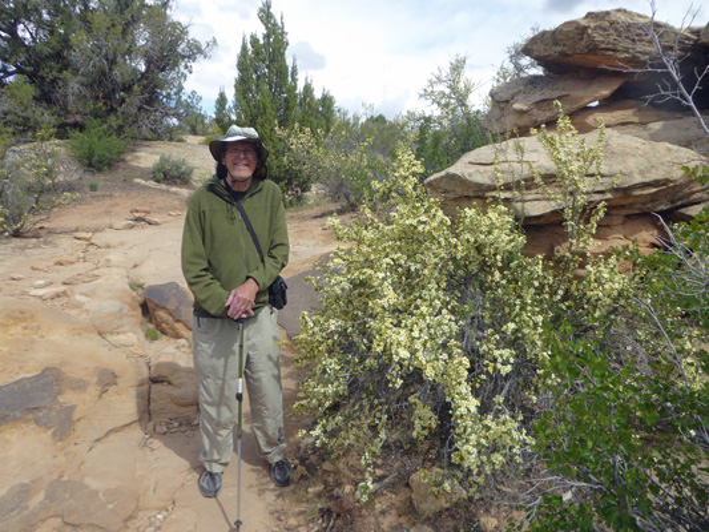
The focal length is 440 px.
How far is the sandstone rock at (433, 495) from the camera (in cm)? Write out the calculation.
Edges: (414, 507), (458, 482)
Physical size ~ 29.7 cm
Size in pixels = sqrt((458 - 414)**2 + (507 - 482)**2) = 51 px
Distance from the camera = focal length * physical size / size in pixels = 440 * 29.7 / 51 = 256.2 cm
